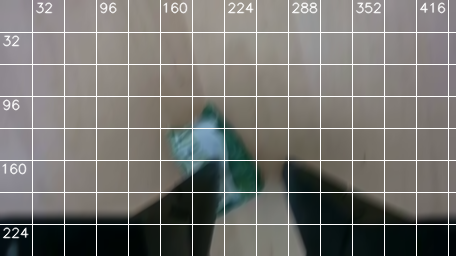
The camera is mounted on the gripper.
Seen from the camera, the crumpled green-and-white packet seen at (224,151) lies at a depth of 10 cm.
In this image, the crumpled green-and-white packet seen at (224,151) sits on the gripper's left.
